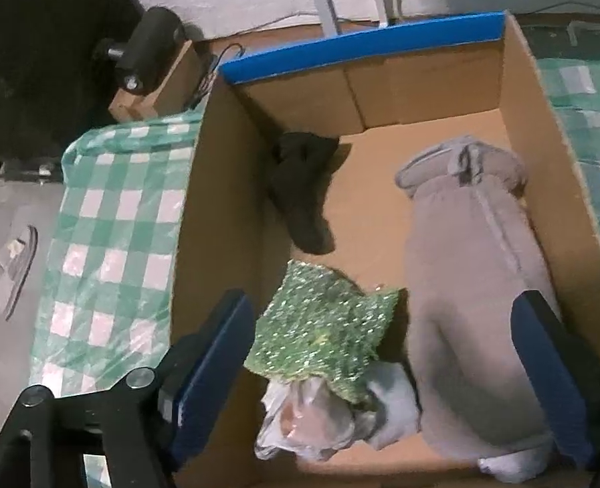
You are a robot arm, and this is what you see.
[INFO] pixel (456,205) to pixel (55,55) dist (centimeters): 93.2
[INFO] closer: pixel (55,55) or pixel (456,205): pixel (456,205)
[INFO] pixel (219,471) camera distance (centimeters): 22.6
